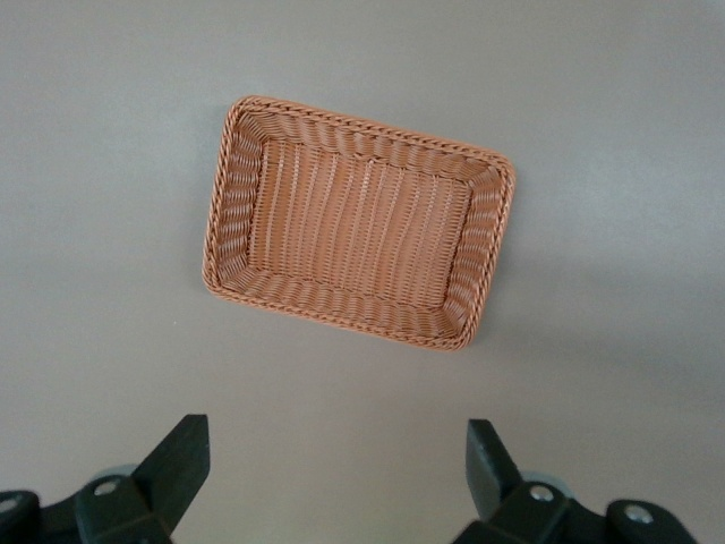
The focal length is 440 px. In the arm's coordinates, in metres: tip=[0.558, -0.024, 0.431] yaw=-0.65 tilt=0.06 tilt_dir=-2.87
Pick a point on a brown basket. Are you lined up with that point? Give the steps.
Brown basket: at (354, 223)
Going straight down, the gripper lands at: (370, 280)
Error right in the picture: about -0.020 m
Error up in the picture: about 0.075 m
Picture right, in the arm's axes = (cos(yaw), sin(yaw)) = (cos(-0.65), sin(-0.65)) = (0.796, -0.605)
Picture up, in the arm's axes = (-sin(yaw), cos(yaw)) = (0.605, 0.796)
Move = error right * picture right + error up * picture up = -0.020 * (0.796, -0.605) + 0.075 * (0.605, 0.796) = (0.029, 0.072) m
New position = tip + move = (0.558, -0.024) + (0.029, 0.072) = (0.587, 0.048) m
Distance to move = sqrt(0.029^2 + 0.072^2) = 0.078 m
Lined up (within 0.02 m)? 0.078 >= 0.02, so no
